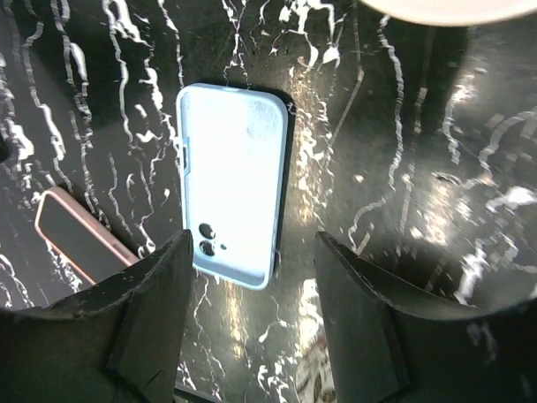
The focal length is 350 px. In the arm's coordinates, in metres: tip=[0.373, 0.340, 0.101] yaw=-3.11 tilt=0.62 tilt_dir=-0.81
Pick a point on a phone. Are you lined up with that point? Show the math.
Phone: at (64, 224)
Spot straight below the gripper: (315, 172)
Gap right in the picture ≈ -0.250 m
Gap up in the picture ≈ -0.087 m
Picture right, in the arm's axes = (cos(yaw), sin(yaw)) = (cos(-3.11), sin(-3.11)) = (-1.000, -0.032)
Picture up, in the arm's axes = (-sin(yaw), cos(yaw)) = (0.032, -1.000)
Move = gap right * picture right + gap up * picture up = -0.250 * (-1.000, -0.032) + (-0.087) * (0.032, -1.000) = (0.247, 0.095) m
Target = tip + move = (0.373, 0.340) + (0.247, 0.095) = (0.620, 0.435) m
Length of the move = sqrt(0.247^2 + 0.095^2) = 0.265 m
Lined up (within 0.02 m)? 0.265 >= 0.02, so no
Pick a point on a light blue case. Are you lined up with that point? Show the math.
Light blue case: at (231, 129)
Spot straight below the gripper: (315, 172)
Gap right in the picture ≈ -0.058 m
Gap up in the picture ≈ 0.024 m
Picture right, in the arm's axes = (cos(yaw), sin(yaw)) = (cos(-3.11), sin(-3.11)) = (-1.000, -0.032)
Picture up, in the arm's axes = (-sin(yaw), cos(yaw)) = (0.032, -1.000)
Move = gap right * picture right + gap up * picture up = -0.058 * (-1.000, -0.032) + 0.024 * (0.032, -1.000) = (0.059, -0.022) m
Target = tip + move = (0.373, 0.340) + (0.059, -0.022) = (0.432, 0.318) m
Length of the move = sqrt(0.059^2 + (-0.022)^2) = 0.063 m
Lined up (within 0.02 m)? 0.063 >= 0.02, so no
